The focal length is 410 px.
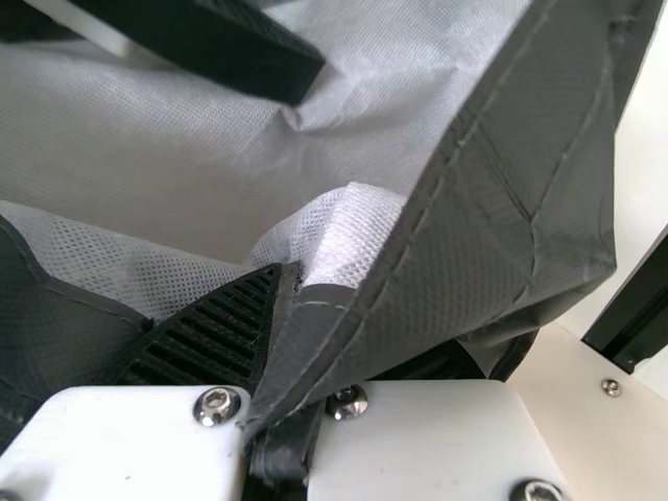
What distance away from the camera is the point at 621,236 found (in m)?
0.251

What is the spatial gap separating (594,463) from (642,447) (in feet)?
0.118

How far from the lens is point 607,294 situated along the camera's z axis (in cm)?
28.5

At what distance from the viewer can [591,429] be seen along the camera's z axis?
0.293 metres

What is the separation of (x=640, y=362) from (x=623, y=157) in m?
0.168

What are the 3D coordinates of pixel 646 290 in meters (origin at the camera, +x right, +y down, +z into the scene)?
(0.199, 0.026, 0.258)

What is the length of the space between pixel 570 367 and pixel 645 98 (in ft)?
0.692

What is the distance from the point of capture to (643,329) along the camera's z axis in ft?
0.912

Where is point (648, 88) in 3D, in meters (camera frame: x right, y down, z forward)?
(0.149, -0.077, 0.193)

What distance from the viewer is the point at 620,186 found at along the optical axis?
232 mm

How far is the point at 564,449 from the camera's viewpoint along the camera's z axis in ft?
0.946

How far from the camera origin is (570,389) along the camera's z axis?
0.311 meters

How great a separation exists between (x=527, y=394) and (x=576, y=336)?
0.221ft

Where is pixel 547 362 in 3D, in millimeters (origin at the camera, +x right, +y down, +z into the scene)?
(170, 90, 326)

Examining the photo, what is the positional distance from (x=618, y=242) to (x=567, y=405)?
5.17 inches

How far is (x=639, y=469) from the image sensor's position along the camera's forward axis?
27.5 cm

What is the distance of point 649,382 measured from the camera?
30.1 centimetres
